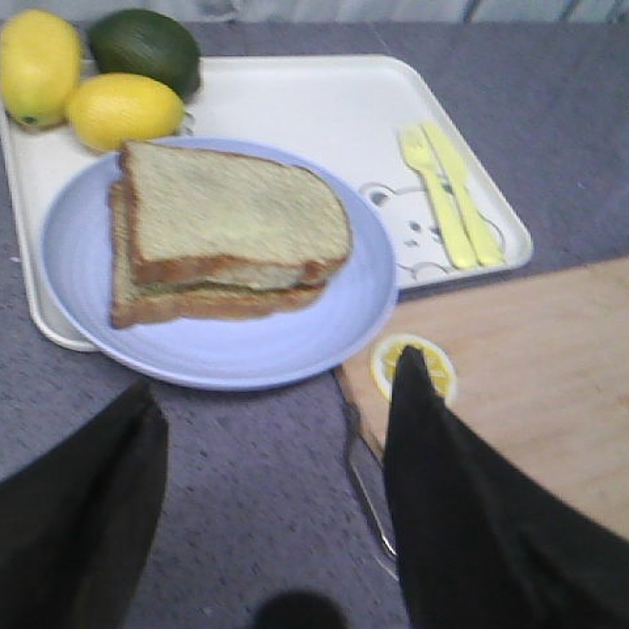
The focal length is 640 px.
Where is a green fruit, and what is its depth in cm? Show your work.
Location: (146, 42)
Opposite edges: (90, 30), (198, 65)
Size in the image = √((198 - 90)² + (65 - 30)²) = 114 px
True size ≈ 8.1 cm
Depth = focal length × true size / size in the image = 640 × 8.1 / 114 = 45.5 cm
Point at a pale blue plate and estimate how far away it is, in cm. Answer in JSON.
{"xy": [285, 347], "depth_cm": 38.6}
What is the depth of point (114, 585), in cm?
9.4
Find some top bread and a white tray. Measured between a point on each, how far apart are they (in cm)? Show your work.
Top bread: at (218, 216), depth ≈ 37.9 cm
White tray: at (332, 110), depth ≈ 57.7 cm
Difference across the image ≈ 14.1 cm
Depth difference = 57.7 - 37.9 = 19.8 cm
Straight-line distance = √(difference across the image² + depth difference²) = √(14.1² + 19.8²) = 24.3 cm
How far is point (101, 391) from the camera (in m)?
0.37
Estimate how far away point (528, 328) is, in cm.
45.8
